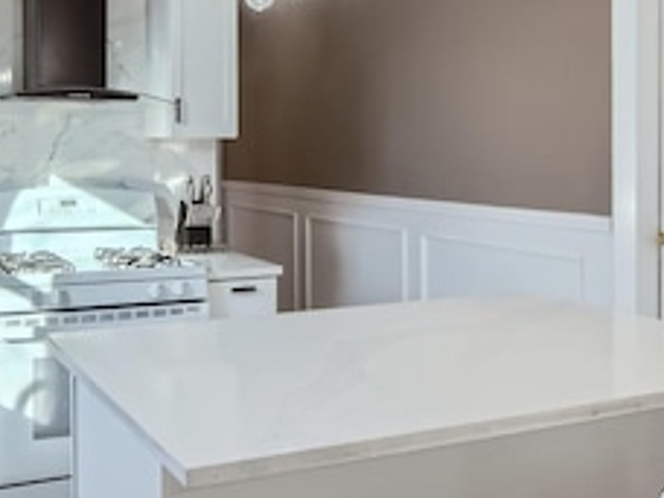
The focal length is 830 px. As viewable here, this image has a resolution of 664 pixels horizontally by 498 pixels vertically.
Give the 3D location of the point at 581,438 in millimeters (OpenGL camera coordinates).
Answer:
(488, -371, -1908)

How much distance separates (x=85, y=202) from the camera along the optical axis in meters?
3.33

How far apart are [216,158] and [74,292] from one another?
4.03ft

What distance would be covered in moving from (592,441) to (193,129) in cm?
208

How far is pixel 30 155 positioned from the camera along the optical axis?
3.29 metres

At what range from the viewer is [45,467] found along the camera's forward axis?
112 inches

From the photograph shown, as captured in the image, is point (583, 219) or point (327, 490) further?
point (583, 219)

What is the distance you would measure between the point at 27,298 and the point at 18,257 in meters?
0.42

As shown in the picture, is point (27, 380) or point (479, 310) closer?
point (479, 310)

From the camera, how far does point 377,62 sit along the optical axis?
14.4ft

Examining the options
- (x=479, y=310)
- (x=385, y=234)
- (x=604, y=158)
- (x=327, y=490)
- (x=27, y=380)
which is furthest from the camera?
(x=385, y=234)

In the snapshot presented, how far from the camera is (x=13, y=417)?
2.79 meters

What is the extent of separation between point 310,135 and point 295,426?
3.81 meters

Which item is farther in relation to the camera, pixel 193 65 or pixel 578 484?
pixel 193 65

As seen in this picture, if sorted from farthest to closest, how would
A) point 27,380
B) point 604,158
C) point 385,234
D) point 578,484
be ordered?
point 385,234, point 604,158, point 27,380, point 578,484

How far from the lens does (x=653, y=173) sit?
3.19 meters

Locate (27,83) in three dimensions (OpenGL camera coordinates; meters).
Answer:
(-1.23, 0.66, -3.16)

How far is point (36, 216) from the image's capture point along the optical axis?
3218mm

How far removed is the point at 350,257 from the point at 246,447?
3.40 meters

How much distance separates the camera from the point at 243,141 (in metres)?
5.77

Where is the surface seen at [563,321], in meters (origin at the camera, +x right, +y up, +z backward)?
(0.53, -0.16, -2.18)

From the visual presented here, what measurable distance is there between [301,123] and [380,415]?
3.84 meters

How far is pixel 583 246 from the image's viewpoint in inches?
134
